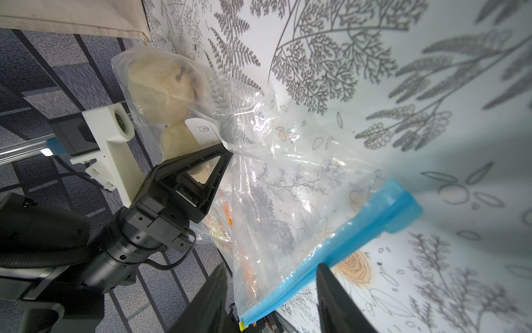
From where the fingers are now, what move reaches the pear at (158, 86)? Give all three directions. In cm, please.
Estimate: 12.9 cm left, 7.0 cm up and 16.6 cm forward.

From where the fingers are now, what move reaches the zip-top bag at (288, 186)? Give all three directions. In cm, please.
Estimate: 1.6 cm right, 0.3 cm up and 7.3 cm forward.

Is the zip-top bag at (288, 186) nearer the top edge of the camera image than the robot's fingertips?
Yes.

